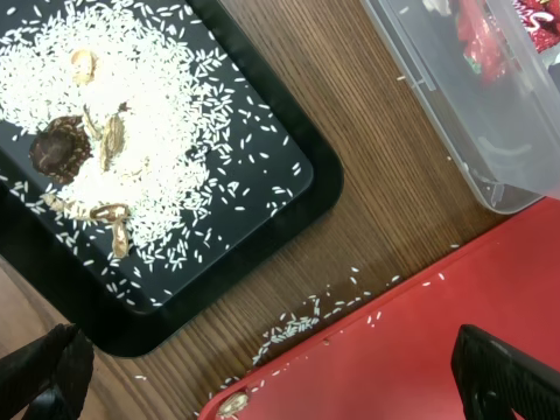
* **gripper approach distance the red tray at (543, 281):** 17cm.
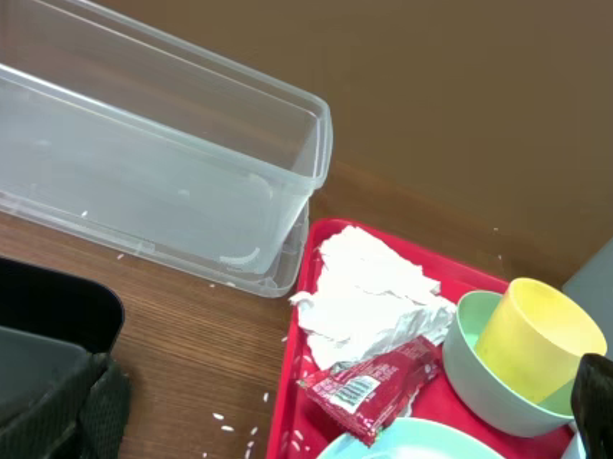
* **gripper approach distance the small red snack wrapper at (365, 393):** 13cm.
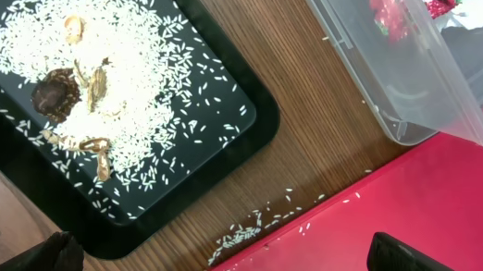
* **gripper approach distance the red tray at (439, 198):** 17cm.
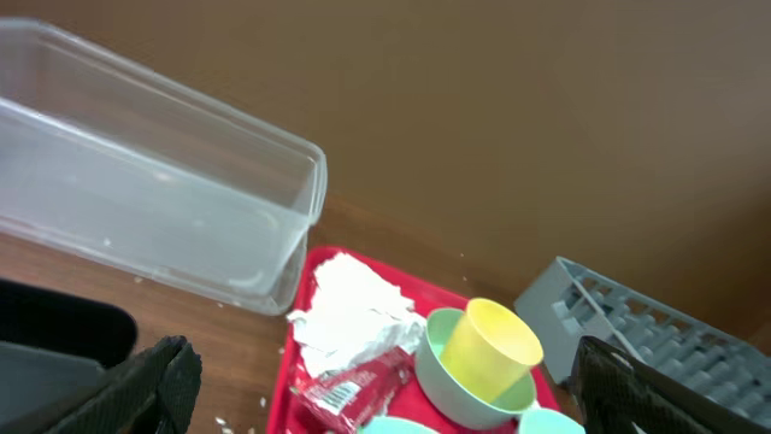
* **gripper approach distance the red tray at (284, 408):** 12cm.
